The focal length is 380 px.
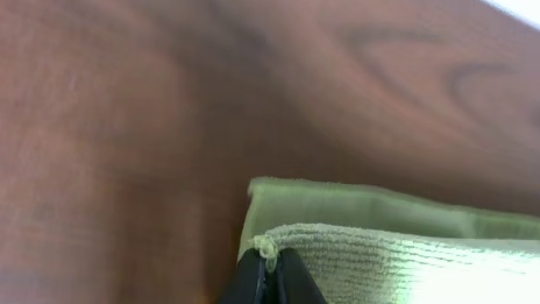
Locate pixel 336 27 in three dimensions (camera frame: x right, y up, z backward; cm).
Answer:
(4.5, 8.4, -25.1)

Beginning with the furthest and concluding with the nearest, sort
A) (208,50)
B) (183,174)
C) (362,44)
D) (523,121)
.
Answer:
1. (523,121)
2. (362,44)
3. (208,50)
4. (183,174)

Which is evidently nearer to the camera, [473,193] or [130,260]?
[130,260]

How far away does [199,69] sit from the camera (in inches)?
7.94

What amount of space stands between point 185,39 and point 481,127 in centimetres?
22.8

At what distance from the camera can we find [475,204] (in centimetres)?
26.3

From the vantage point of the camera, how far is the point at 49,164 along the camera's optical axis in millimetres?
162

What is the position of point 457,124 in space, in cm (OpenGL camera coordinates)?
(13.8, 2.1, -27.7)

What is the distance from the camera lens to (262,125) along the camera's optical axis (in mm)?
209

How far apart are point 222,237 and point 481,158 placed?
20.4 centimetres

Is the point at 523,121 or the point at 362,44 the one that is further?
the point at 523,121

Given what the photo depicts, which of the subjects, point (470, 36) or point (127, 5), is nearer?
point (127, 5)

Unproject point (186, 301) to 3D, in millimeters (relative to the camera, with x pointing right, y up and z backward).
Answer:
(-37, -66, -172)

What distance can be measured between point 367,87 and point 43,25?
18.7 centimetres

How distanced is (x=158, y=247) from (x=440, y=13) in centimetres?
27.8

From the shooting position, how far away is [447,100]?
278mm

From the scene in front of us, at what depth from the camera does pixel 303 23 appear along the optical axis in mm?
239

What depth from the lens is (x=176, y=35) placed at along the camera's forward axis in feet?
0.659

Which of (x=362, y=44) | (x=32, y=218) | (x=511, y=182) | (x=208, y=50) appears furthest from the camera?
(x=511, y=182)

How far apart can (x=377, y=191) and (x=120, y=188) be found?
0.473 feet

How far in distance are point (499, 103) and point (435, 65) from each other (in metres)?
0.070

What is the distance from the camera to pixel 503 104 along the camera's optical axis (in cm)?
30.6

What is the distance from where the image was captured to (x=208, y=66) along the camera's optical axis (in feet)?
0.669
